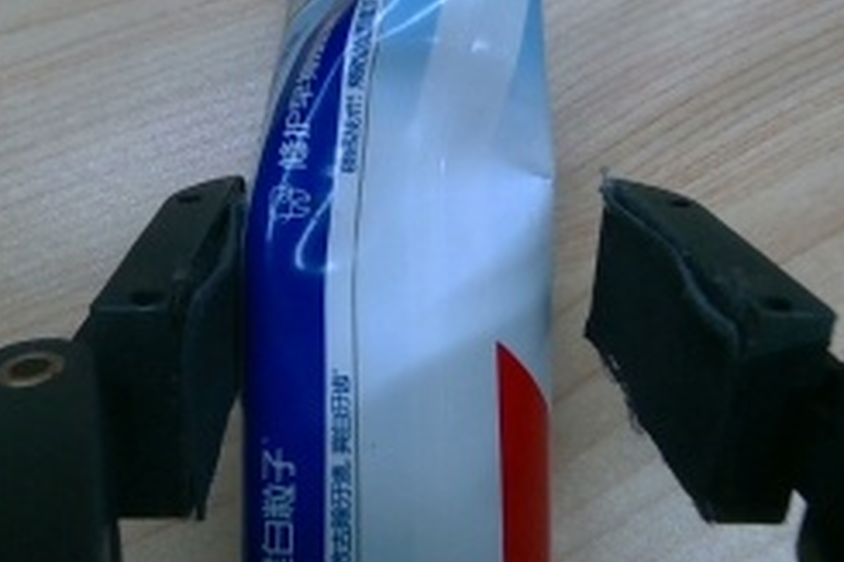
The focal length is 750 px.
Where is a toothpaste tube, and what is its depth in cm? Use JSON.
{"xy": [404, 184], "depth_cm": 9.3}
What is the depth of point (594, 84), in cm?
13.1
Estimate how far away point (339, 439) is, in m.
0.085
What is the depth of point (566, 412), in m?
0.120
